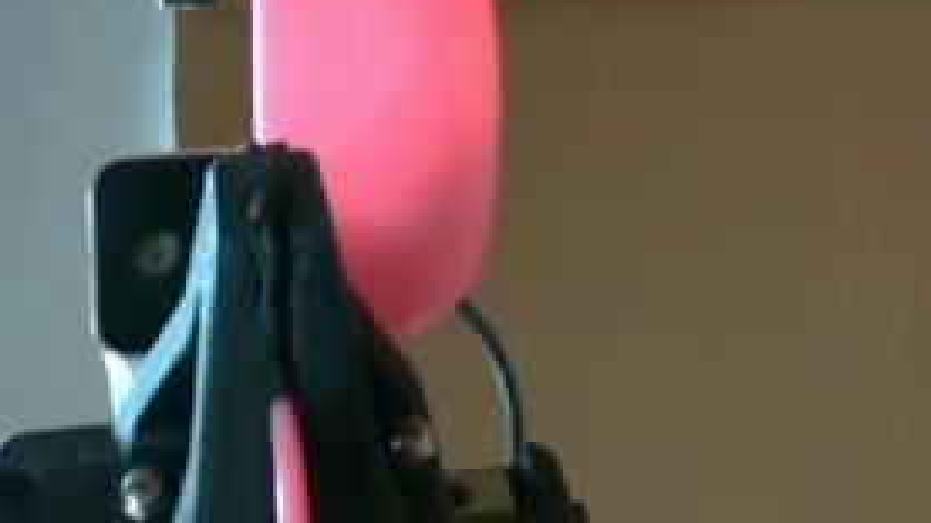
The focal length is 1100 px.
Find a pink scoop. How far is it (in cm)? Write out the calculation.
Pixel: (379, 62)
Endpoints: (254, 102), (497, 102)
Span in pixels = 497 - 254 = 243 px
Real span ~ 3.3 cm
Depth = focal length * real span / span in pixels = 1100 * 3.3 / 243 = 14.9 cm
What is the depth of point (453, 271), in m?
0.16
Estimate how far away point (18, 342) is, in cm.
269.6
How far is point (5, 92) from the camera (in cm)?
271.1
